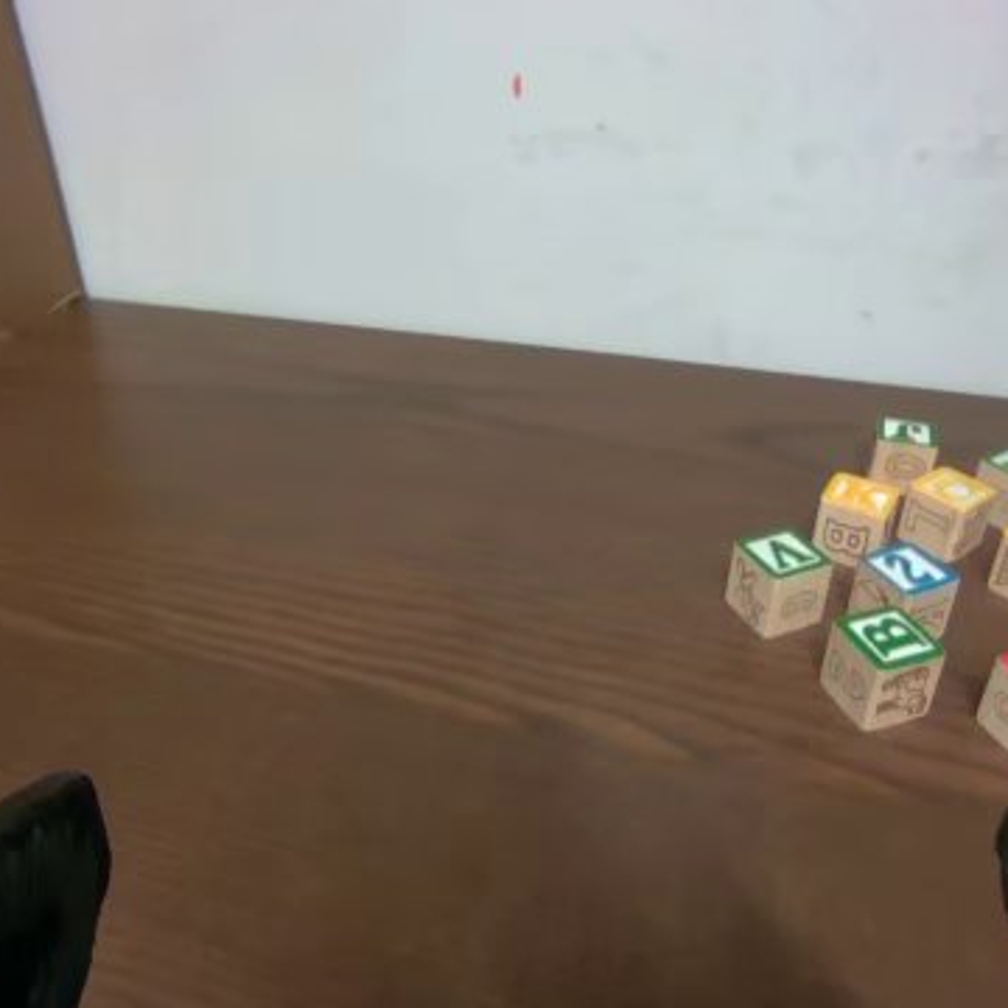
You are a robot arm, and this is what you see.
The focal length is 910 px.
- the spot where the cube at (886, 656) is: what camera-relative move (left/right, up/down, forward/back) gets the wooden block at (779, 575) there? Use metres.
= 0.028 right; 0.026 down; 0.039 back
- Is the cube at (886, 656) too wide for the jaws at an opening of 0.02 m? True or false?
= True.
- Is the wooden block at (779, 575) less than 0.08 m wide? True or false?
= True.
